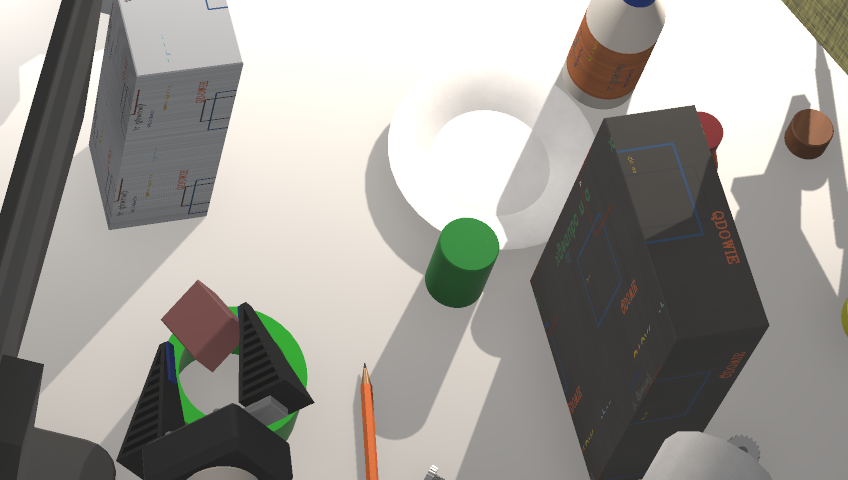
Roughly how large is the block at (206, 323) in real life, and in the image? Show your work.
Actual span ~ 3.5 cm
Edge pixels: (185, 347), (225, 304)
Span in the image = sqrt((225 - 185)**2 + (347 - 304)**2) = 59 px
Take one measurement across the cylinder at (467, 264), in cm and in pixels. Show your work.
Actual span ~ 4.2 cm
Edge pixels: (434, 251), (489, 274)
Span in the image = sqrt((489 - 434)**2 + (274 - 251)**2) = 60 px
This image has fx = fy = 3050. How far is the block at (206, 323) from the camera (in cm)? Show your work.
Depth = focal length * actual span / span in the image = 3050 * 3.5 / 59 = 180.9 cm
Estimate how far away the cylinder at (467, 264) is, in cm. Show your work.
Depth = focal length * actual span / span in the image = 3050 * 4.2 / 60 = 213.5 cm
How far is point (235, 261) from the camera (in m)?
2.18
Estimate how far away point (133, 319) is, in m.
2.14
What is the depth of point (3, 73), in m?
2.21
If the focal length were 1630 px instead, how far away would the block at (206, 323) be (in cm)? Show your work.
Depth = focal length * actual span / span in the image = 1630 * 3.5 / 59 = 96.7 cm
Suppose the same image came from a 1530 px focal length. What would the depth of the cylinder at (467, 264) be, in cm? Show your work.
Depth = focal length * actual span / span in the image = 1530 * 4.2 / 60 = 107.1 cm
